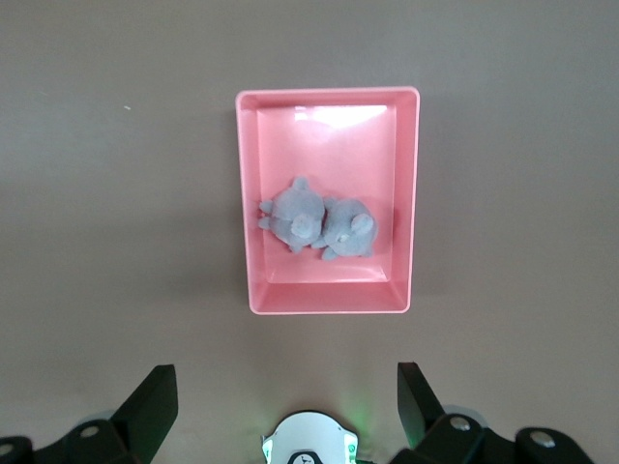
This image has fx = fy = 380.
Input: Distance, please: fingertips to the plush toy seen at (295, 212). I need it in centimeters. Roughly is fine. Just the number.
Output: 40
